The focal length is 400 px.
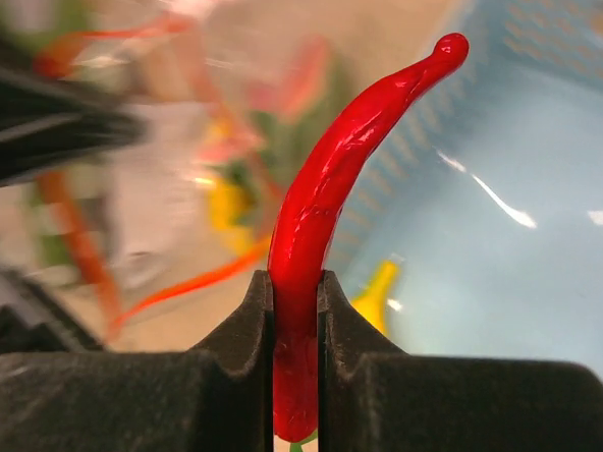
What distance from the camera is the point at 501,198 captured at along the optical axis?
0.288 m

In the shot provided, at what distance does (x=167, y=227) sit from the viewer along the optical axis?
41.9cm

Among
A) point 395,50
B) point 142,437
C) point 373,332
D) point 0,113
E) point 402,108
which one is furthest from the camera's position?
point 395,50

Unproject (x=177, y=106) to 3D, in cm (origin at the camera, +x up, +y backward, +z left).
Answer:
(13.3, -44.7, 13.8)

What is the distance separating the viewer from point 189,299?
39.0cm

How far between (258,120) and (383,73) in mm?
126

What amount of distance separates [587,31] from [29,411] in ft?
1.013

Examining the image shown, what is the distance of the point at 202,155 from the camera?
1.371ft

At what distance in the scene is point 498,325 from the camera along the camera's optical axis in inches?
10.73

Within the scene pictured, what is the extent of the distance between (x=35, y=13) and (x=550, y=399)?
15.04 inches

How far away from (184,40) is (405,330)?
1.302 ft

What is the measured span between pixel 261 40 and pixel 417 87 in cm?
33.7

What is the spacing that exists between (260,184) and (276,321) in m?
0.262

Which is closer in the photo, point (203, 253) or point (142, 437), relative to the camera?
point (142, 437)

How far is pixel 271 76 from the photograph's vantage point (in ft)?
1.309

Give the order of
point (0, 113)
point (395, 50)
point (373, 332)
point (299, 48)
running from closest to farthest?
point (373, 332)
point (0, 113)
point (395, 50)
point (299, 48)

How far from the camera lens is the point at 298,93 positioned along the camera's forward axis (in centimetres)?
38.2

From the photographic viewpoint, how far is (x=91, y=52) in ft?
1.073

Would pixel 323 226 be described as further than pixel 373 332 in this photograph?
Yes

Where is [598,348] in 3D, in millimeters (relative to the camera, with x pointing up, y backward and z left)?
(-77, -247, -187)

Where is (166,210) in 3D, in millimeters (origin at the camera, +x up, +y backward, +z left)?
(17, -421, 142)

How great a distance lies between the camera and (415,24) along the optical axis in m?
0.345

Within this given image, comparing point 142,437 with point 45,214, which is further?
point 45,214
